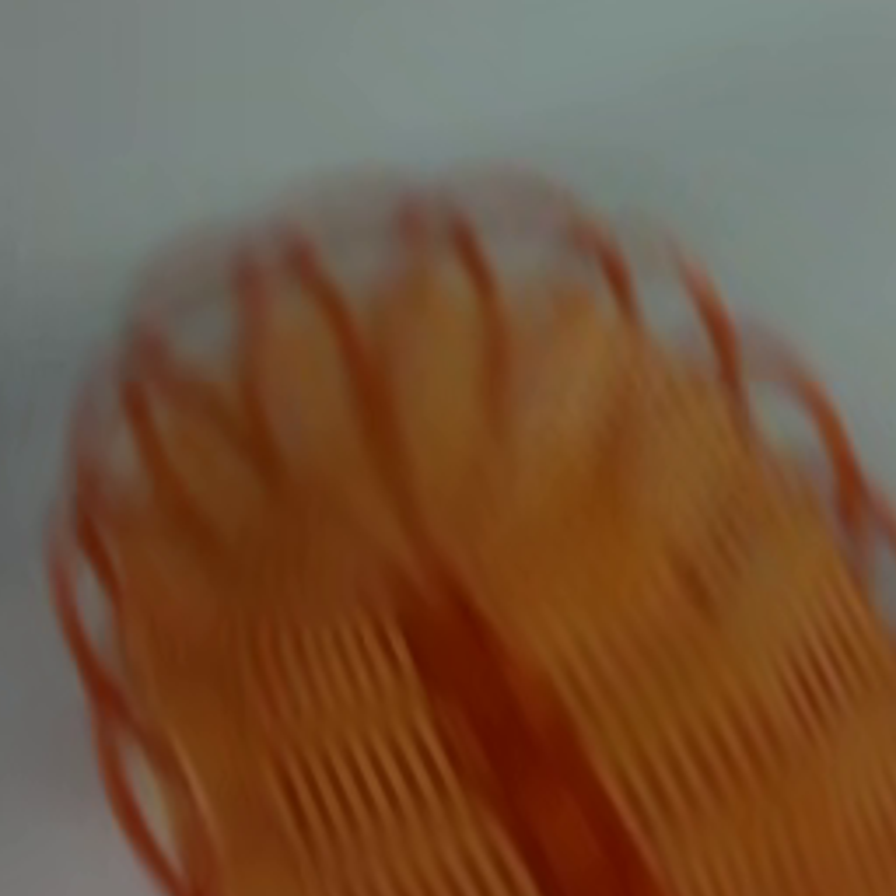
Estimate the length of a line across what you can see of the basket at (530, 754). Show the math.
Actual size ~ 14.5 cm
Edge pixels: (148, 870), (877, 490)
Size in pixels = sqrt((877 - 148)**2 + (870 - 490)**2) = 822 px
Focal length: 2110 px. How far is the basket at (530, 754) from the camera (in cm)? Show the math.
Depth = focal length * actual size / size in pixels = 2110 * 14.5 / 822 = 37.2 cm
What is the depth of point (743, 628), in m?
0.357
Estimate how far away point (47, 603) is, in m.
0.378
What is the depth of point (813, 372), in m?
0.406
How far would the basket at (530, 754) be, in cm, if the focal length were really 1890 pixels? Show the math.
Depth = focal length * actual size / size in pixels = 1890 * 14.5 / 822 = 33.3 cm
